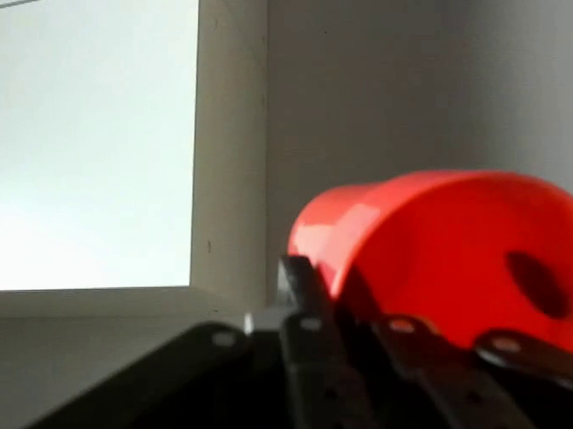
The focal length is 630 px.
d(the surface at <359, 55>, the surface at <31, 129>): 62.0 cm
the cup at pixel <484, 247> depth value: 20.0 cm
